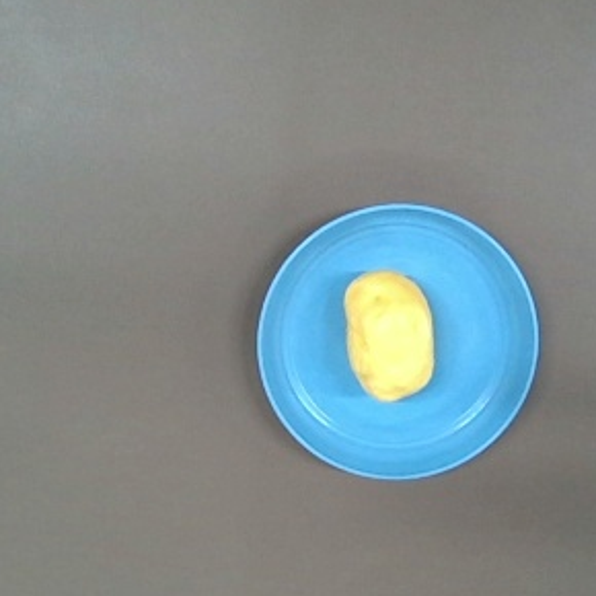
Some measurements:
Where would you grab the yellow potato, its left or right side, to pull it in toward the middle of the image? left
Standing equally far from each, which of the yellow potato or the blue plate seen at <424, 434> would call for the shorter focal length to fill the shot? the blue plate
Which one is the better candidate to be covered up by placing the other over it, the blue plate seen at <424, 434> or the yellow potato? the yellow potato
